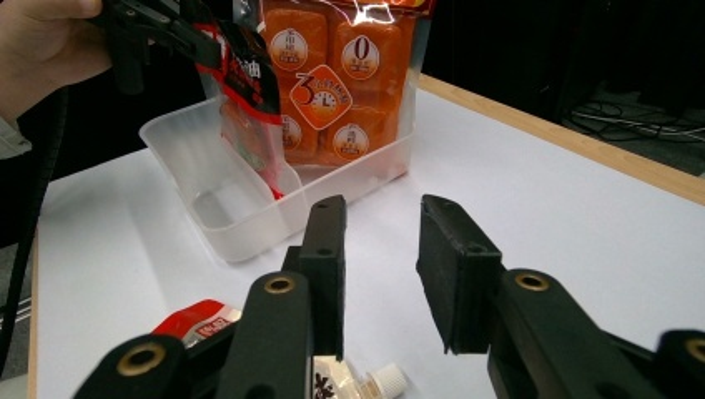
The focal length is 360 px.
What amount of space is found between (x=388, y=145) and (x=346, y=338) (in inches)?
6.90

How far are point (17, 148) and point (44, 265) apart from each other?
0.11 metres

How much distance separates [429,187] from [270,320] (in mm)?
323

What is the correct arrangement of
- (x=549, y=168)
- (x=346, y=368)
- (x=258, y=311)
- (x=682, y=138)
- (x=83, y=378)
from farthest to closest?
(x=682, y=138)
(x=549, y=168)
(x=83, y=378)
(x=346, y=368)
(x=258, y=311)

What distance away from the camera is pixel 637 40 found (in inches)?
64.70

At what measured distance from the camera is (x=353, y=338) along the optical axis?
0.25 meters

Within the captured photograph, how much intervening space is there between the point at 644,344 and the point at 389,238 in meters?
0.19

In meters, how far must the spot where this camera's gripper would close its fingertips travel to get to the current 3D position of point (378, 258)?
0.20

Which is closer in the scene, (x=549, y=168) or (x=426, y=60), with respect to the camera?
(x=549, y=168)

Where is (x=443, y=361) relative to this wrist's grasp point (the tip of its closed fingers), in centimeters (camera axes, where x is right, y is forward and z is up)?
(5.0, 12.0, -9.8)

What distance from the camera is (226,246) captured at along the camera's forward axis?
28.8cm

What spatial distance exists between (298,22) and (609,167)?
1.152 feet

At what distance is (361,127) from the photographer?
14.07 inches

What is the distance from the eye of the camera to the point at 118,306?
0.29 metres

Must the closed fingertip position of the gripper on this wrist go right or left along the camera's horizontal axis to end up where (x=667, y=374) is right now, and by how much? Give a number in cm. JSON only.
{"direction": "right", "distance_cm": 4.0}

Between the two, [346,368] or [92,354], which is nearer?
[346,368]

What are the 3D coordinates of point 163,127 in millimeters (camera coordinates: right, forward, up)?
(-177, 339, 68)

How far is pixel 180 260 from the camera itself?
0.32m

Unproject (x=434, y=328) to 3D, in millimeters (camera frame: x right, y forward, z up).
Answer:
(57, 250, -89)

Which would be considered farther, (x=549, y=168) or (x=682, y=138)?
(x=682, y=138)

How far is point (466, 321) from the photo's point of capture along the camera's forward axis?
0.256ft

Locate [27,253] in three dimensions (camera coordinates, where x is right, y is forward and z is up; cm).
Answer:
(-30.3, 33.5, -5.1)

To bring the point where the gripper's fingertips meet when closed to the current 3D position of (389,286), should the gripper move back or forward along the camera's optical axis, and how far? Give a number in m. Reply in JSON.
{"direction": "forward", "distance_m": 0.167}

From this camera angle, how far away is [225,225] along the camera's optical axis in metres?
0.35

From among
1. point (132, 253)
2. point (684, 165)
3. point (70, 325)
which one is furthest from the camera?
point (684, 165)

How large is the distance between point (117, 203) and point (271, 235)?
0.684 ft

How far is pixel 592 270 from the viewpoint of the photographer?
274 mm
